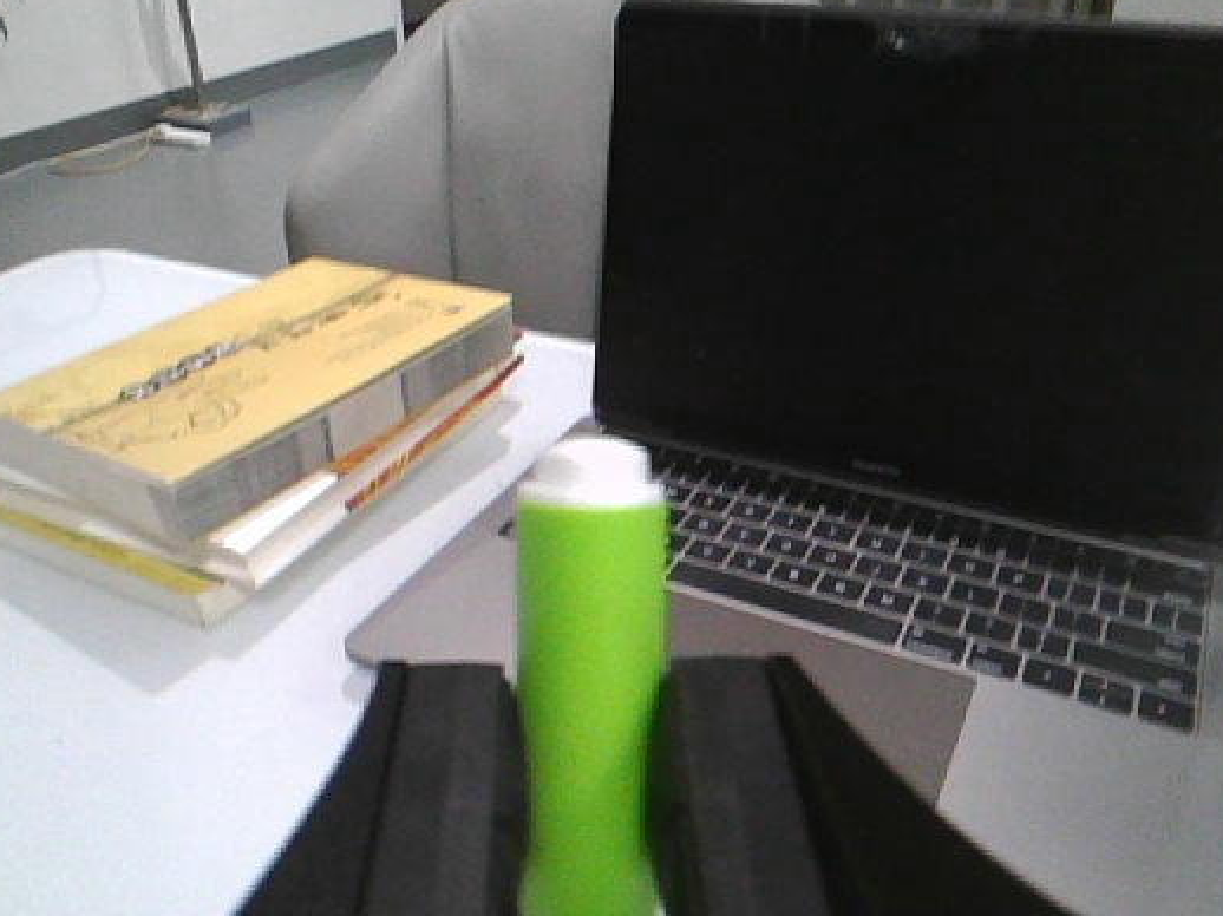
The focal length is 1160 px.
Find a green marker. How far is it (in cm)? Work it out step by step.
Pixel: (593, 527)
Opposite edges: (525, 733), (648, 733)
Apparent span = 648 - 525 = 123 px
True span ≈ 1.1 cm
Distance = focal length * true span / apparent span = 1160 * 1.1 / 123 = 10.4 cm
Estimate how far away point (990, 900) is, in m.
0.077
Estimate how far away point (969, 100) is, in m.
0.474
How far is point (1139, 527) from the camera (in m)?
0.496
